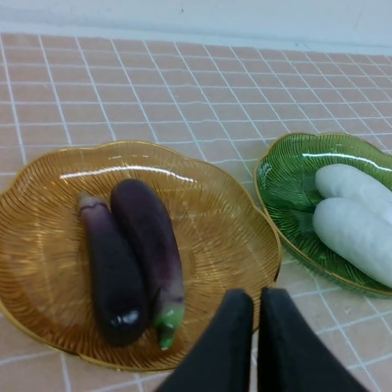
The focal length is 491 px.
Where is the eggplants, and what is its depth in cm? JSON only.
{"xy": [130, 256], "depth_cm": 40.8}
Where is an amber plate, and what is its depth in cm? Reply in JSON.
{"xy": [32, 228], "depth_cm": 42.9}
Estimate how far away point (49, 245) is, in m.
0.429
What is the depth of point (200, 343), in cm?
8.9
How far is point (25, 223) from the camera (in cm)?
42.6
